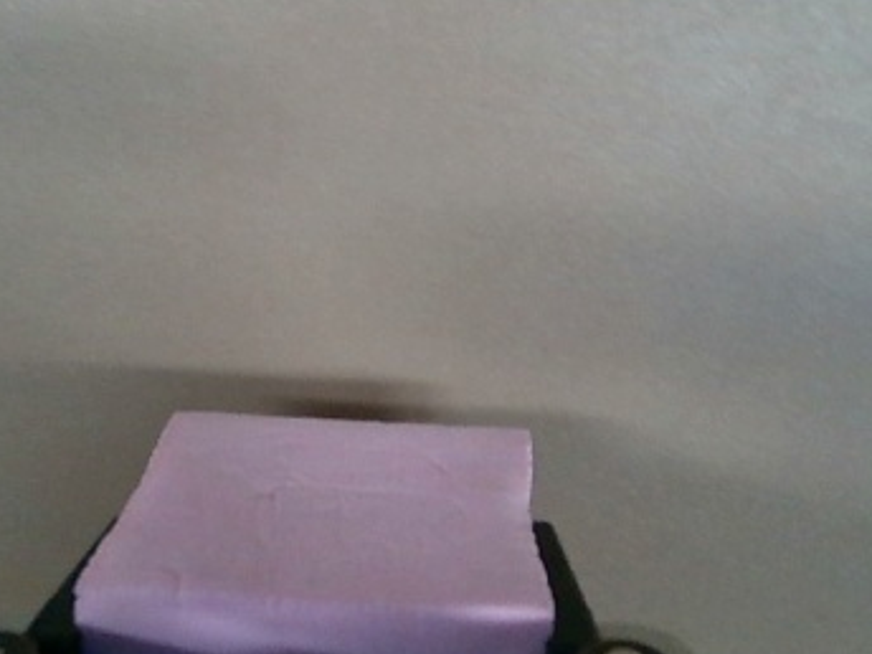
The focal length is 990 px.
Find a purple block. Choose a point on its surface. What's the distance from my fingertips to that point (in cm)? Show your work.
Where the fingertips would meet: pixel (331, 598), depth ≈ 16.4 cm
Purple block: pixel (315, 609), depth ≈ 12.1 cm
Ahead = object depth - fingertip depth = 12.1 - 16.4 = -4.3 cm
Right of the fingertips ≈ 0.1 cm
Down from the fingertips ≈ -1.5 cm
Total distance = sqrt(ahead^2 + right^2 + down^2) = sqrt((-4.3)^2 + 0.1^2 + (-1.5)^2) = 4.6 cm
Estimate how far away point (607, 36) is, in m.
0.20
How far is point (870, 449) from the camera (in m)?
0.21
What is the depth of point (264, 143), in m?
0.20
